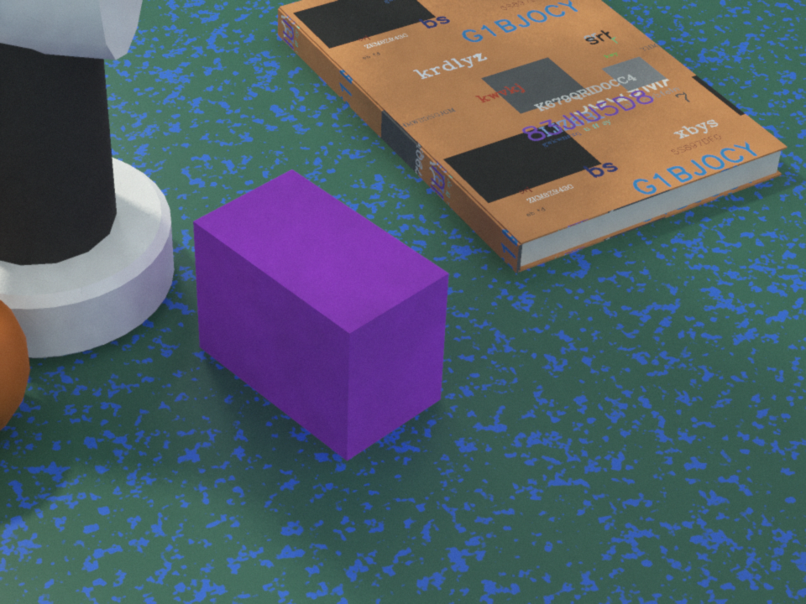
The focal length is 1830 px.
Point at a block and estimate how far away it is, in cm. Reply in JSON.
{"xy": [321, 311], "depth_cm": 70.4}
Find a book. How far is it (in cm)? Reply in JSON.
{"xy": [533, 114], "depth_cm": 90.1}
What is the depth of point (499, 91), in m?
0.915
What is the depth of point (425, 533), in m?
0.711
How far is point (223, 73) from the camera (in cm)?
95.1
